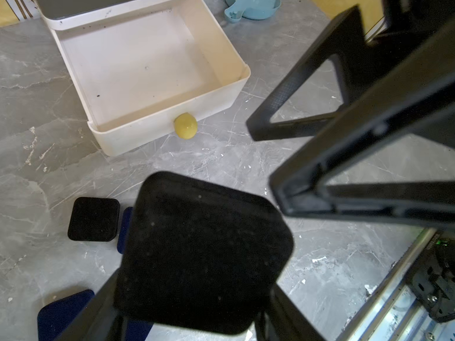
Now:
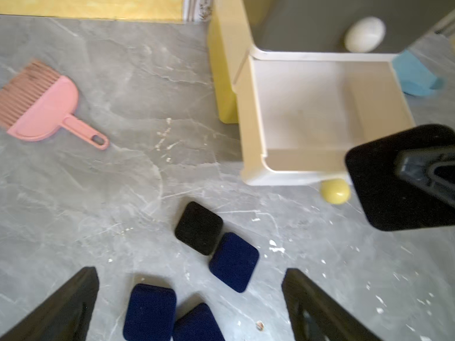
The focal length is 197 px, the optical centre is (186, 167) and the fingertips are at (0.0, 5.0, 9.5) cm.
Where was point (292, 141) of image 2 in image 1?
[146, 98]
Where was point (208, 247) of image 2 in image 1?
[108, 232]
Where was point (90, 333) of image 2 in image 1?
out of view
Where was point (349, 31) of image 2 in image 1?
out of view
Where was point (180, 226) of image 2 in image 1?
[71, 228]
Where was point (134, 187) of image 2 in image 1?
[14, 214]
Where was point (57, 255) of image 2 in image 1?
out of view
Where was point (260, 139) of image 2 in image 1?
[84, 108]
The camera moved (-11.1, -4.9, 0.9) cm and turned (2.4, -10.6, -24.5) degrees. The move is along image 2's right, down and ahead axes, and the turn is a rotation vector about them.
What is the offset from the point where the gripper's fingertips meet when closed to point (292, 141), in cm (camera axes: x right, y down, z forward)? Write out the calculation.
Same point in image 1: (146, 98)
Lens distortion: small
Without the rotation = (146, 98) rotated by (-2.4, 10.6, 24.5) degrees = (212, 105)
Shift in x = 212 - 292 = -80 px
Pixels from centre = 212 - 186 = 26 px
Depth = (focal length * move right - pixels from centre * move ahead) / shift = (197 * (-11.1) - 26 * 0.9) / (-80) = (-2186.7 - 23.4) / (-80) = -2210.1 / (-80) = 27.6 cm
Right of the camera: about 14.8 cm
Down from the camera: about -3.5 cm
From the fingertips = (right, down, depth) - fingertips = (14.8, -3.5, 27.6) - (0.0, 5.0, 9.5) = (14.8, -8.5, 18.1) cm
Is that point where the fingertips would close? no
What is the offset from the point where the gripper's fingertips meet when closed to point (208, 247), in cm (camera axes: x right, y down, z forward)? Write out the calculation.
Same point in image 1: (108, 232)
Lens distortion: small
Without the rotation = (108, 232) rotated by (-2.4, 10.6, 24.5) degrees = (126, 208)
Shift in x = 126 - 208 = -82 px
Pixels from centre = 126 - 186 = -60 px
Depth = (focal length * move right - pixels from centre * move ahead) / shift = (197 * (-11.1) - (-60) * 0.9) / (-82) = (-2186.7 - (-54)) / (-82) = -2132.7 / (-82) = 26.0 cm
Right of the camera: about 2.9 cm
Down from the camera: about 9.9 cm
From the fingertips = (right, down, depth) - fingertips = (2.9, 9.9, 26.0) - (0.0, 5.0, 9.5) = (2.9, 4.9, 16.5) cm
Is that point where the fingertips would close? no
